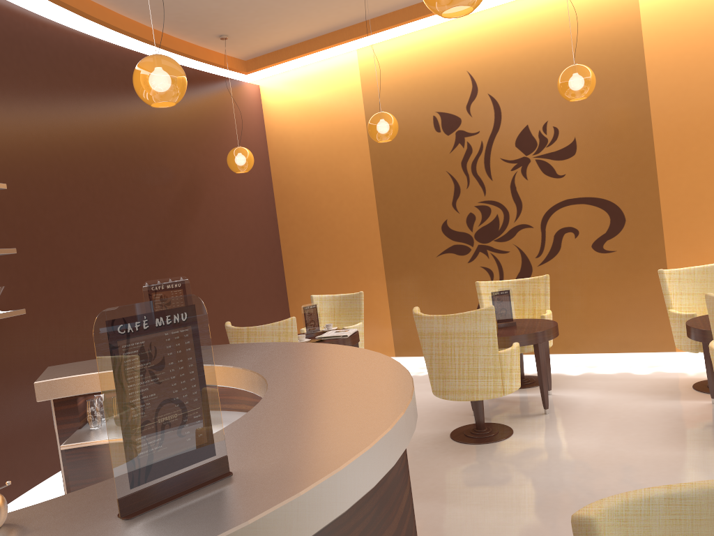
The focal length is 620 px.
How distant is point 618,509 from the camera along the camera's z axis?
4.02ft

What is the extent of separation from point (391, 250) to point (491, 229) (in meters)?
1.27

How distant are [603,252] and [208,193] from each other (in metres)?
4.39

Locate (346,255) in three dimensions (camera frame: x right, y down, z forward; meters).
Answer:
(-0.14, -0.16, 7.85)

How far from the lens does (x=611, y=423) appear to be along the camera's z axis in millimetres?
4597

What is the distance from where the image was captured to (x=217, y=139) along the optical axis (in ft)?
24.3

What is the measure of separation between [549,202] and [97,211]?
449 cm

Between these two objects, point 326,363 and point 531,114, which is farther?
point 531,114

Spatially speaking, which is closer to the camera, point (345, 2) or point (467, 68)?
point (345, 2)

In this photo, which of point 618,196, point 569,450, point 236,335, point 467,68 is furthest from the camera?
point 467,68

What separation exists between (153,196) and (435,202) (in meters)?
3.12

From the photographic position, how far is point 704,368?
572cm

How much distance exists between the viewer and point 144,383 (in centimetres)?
127

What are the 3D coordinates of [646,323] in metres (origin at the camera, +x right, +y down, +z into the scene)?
(2.90, 0.55, 6.19)

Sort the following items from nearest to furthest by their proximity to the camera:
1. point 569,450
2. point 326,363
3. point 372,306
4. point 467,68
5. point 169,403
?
point 169,403 < point 326,363 < point 569,450 < point 467,68 < point 372,306

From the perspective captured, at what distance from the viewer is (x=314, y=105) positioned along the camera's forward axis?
7850 millimetres

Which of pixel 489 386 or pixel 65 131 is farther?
pixel 65 131

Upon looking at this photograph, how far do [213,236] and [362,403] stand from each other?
5.64m

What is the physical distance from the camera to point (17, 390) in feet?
14.7

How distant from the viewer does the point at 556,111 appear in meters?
6.41

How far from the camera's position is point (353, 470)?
139 cm

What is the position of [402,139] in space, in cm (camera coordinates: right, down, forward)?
(54, -152, 730)

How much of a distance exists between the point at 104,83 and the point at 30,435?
328 centimetres
